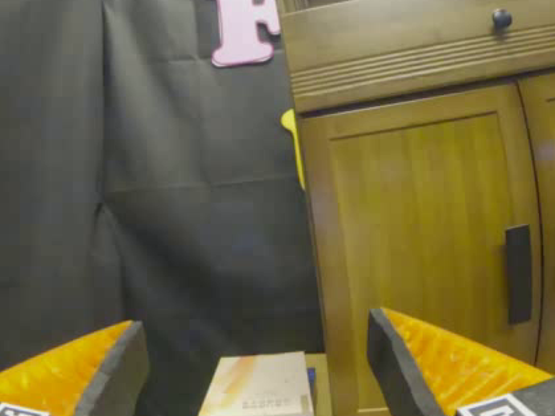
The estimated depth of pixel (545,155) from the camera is 0.214 m.
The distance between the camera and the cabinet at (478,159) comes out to 0.216 m.
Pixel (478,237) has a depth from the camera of 0.219 m.
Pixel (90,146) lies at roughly 0.475 m from the camera.
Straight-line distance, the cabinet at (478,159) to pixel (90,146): 0.430 m.
